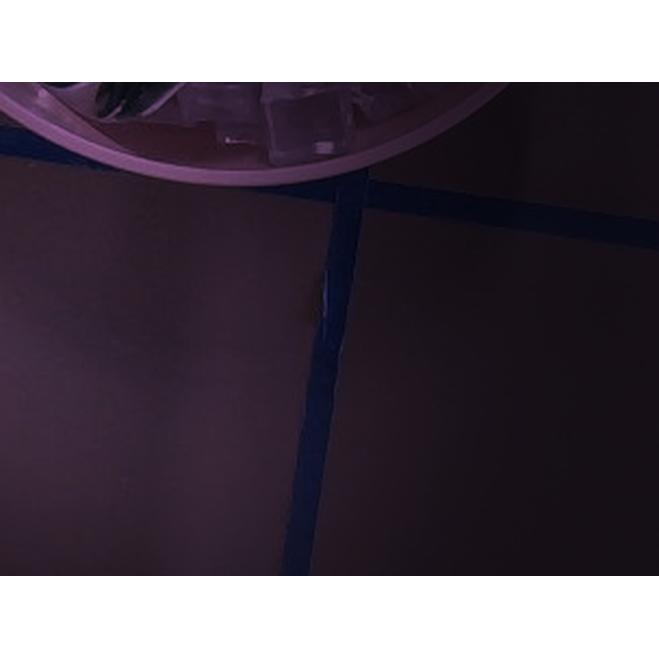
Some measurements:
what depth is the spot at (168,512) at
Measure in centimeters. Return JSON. {"answer_cm": 33.9}
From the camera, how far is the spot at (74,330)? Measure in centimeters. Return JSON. {"answer_cm": 33.8}
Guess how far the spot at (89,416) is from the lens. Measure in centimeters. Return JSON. {"answer_cm": 33.8}
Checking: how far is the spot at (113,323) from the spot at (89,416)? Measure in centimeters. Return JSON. {"answer_cm": 3.3}
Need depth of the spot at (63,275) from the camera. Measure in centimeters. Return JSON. {"answer_cm": 33.8}
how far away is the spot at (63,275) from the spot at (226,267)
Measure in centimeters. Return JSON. {"answer_cm": 5.5}
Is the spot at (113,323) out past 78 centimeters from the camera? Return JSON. {"answer": false}
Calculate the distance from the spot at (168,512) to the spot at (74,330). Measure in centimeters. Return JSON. {"answer_cm": 7.0}
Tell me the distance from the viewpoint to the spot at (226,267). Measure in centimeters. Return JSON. {"answer_cm": 34.1}
